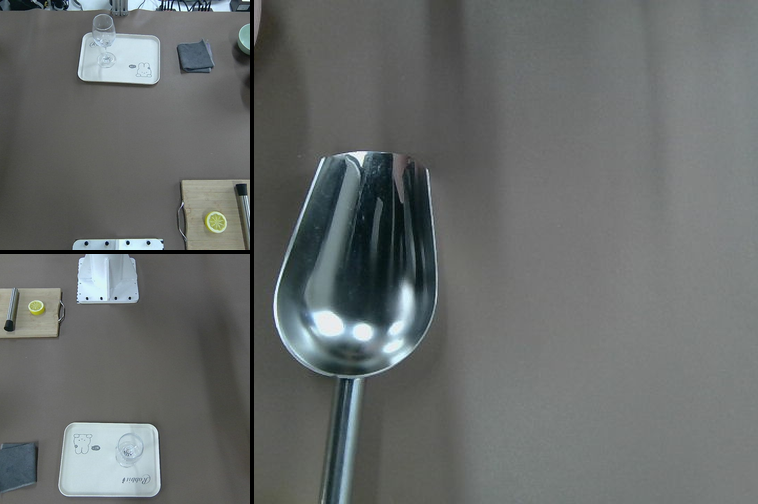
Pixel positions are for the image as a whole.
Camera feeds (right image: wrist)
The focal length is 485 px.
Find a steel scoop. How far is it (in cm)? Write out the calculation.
Location: (359, 285)
Edge pixels: (274, 302), (415, 346)
Apparent span = √((415 − 274)² + (346 − 302)²) = 148 px
True span ≈ 8.8 cm
Depth = focal length × true span ÷ apparent span = 485 × 8.8 ÷ 148 = 28.8 cm
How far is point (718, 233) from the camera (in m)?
0.341
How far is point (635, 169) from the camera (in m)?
0.339
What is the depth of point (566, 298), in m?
0.338
